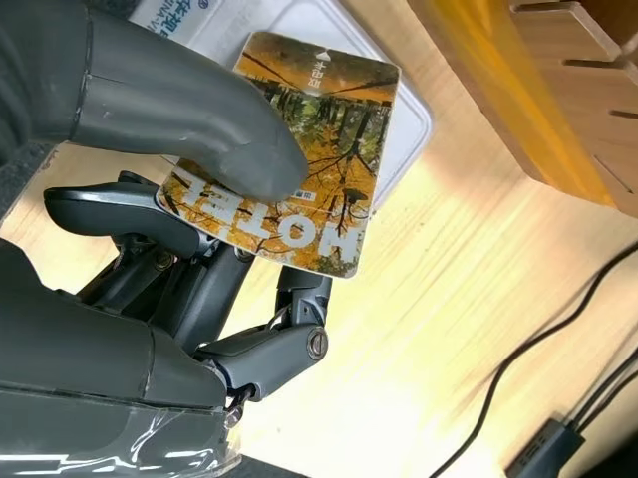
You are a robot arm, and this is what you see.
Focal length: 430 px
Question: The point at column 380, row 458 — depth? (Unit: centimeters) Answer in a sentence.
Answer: The depth is 32.2cm.

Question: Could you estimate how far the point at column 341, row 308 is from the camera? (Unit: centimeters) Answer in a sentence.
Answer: That's 26.4cm.

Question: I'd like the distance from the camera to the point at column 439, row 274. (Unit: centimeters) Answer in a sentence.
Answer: It's roughly 28.7cm from the lens.

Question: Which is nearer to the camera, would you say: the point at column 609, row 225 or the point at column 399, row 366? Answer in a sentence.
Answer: It's the point at column 399, row 366.

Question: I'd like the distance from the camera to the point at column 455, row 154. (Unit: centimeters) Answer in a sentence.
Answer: It's about 26.2cm away.

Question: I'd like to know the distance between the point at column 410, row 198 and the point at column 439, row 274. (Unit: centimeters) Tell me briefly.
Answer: Best guess: 6.1cm.

